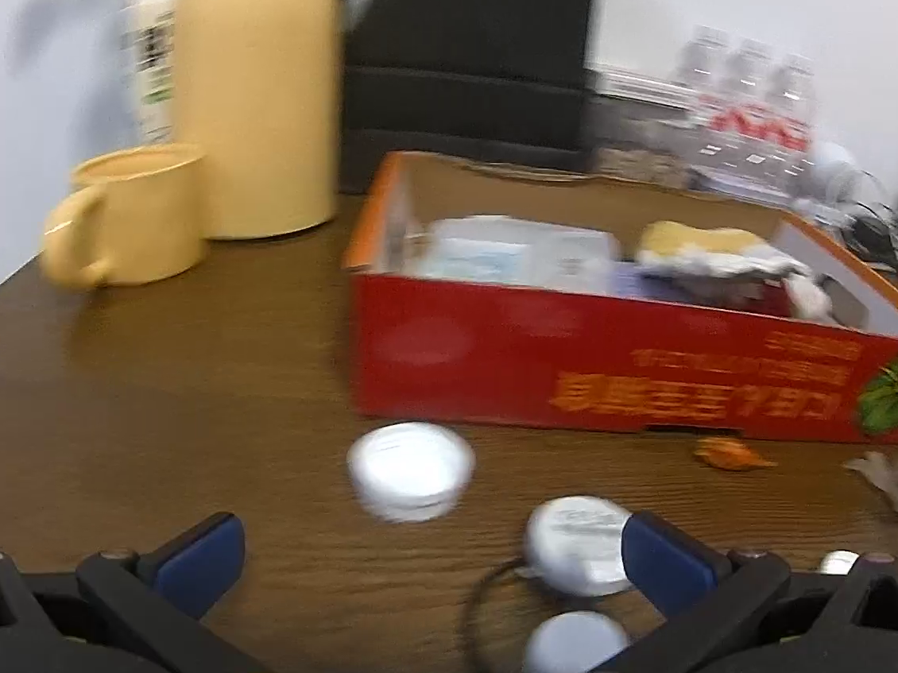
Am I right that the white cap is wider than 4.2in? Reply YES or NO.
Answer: NO
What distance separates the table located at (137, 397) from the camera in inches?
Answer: 10.4
